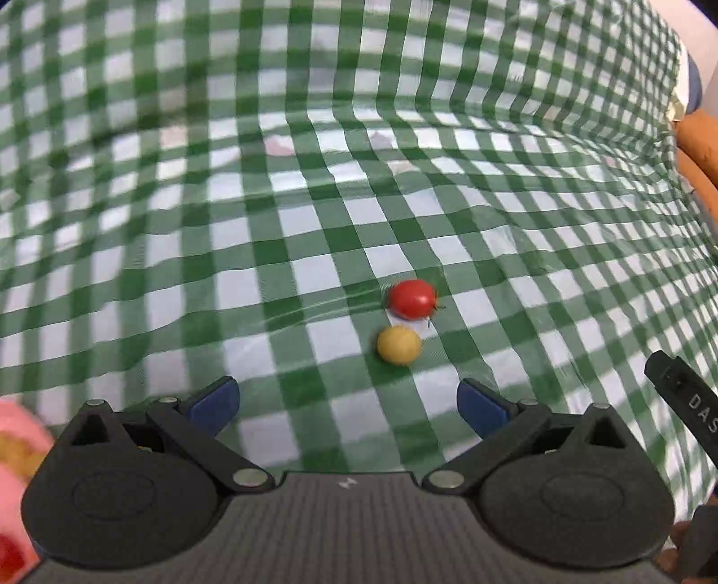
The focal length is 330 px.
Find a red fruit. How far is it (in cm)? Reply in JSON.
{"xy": [412, 298], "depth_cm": 23.8}
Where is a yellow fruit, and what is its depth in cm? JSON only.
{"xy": [397, 343], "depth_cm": 22.0}
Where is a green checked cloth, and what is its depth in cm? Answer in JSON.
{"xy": [223, 179], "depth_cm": 29.8}
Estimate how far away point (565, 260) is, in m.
0.307
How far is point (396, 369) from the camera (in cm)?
22.7
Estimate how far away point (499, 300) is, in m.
0.269
